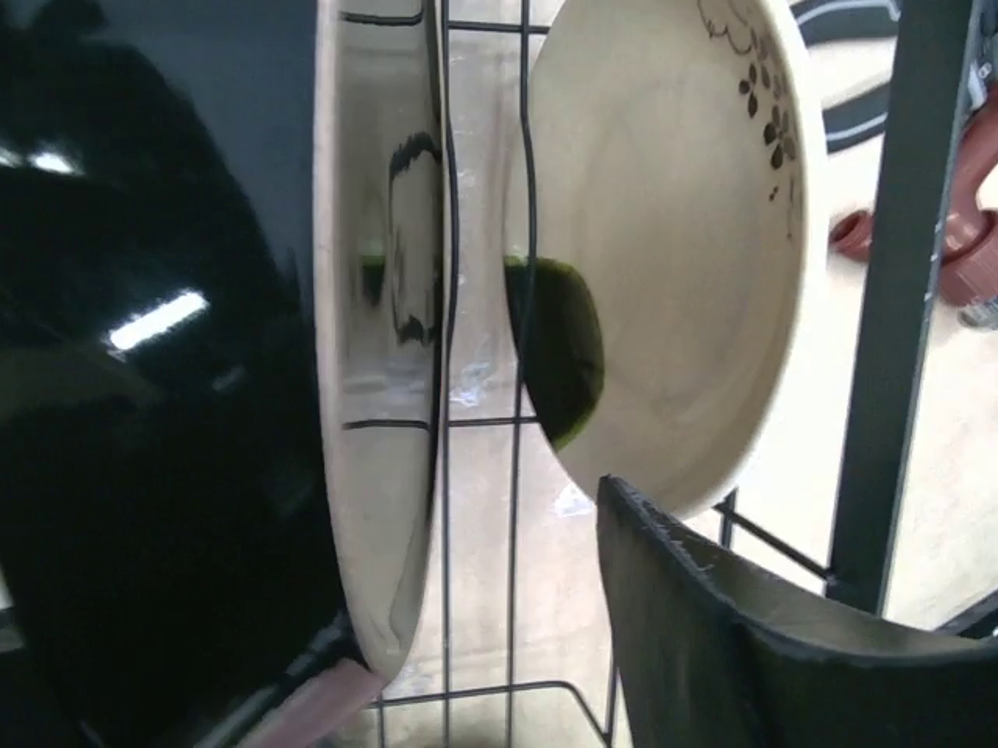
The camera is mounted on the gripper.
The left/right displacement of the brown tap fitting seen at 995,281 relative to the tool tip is 0.21 m right.
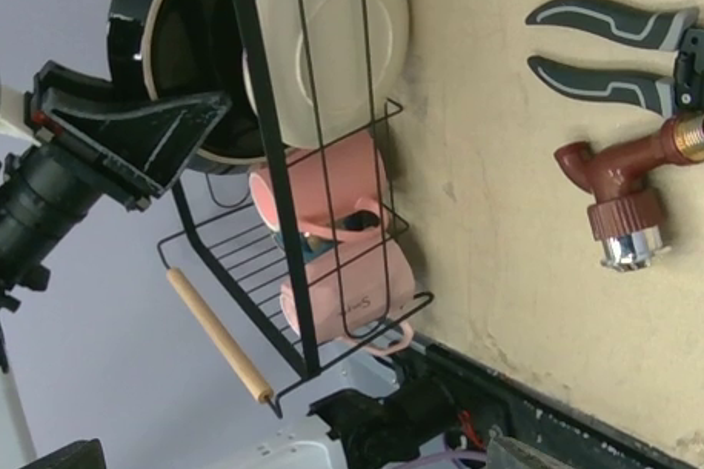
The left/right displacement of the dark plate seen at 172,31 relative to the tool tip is 0.08 m left.
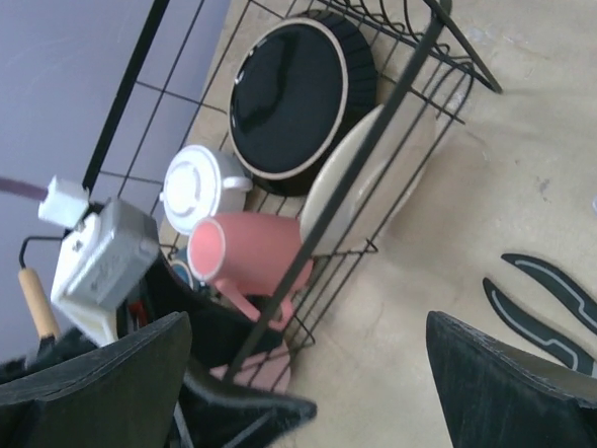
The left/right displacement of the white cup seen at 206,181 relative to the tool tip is 0.11 m left.
